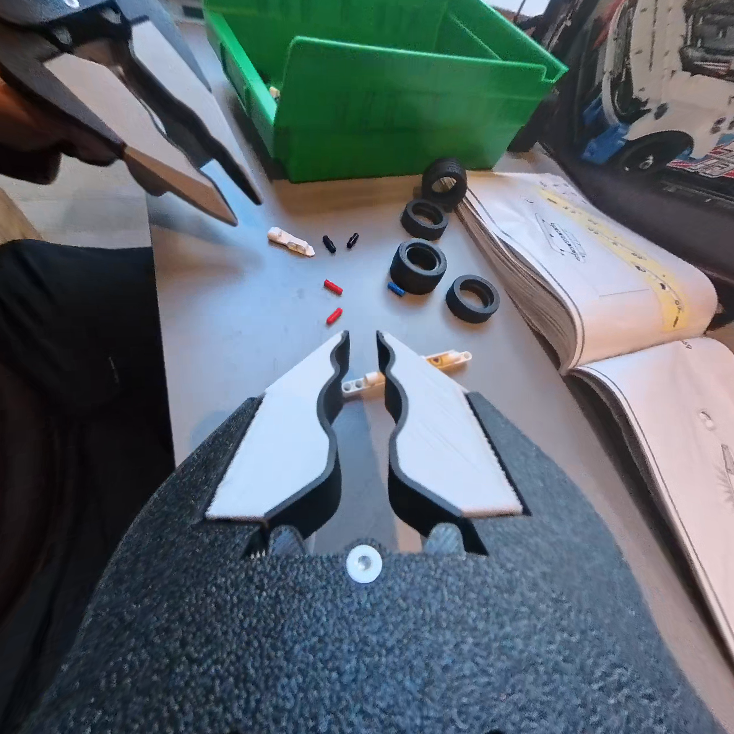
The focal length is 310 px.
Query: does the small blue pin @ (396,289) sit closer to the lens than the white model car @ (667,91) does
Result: Yes
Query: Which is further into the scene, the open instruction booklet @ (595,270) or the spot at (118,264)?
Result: The spot at (118,264)
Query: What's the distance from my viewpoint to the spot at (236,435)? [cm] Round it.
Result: Approx. 8 centimetres
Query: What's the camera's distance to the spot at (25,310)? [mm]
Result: Approx. 268 millimetres
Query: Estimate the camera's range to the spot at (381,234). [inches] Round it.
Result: Approx. 11 inches
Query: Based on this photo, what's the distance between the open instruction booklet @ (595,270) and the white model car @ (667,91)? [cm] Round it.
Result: Approx. 24 centimetres
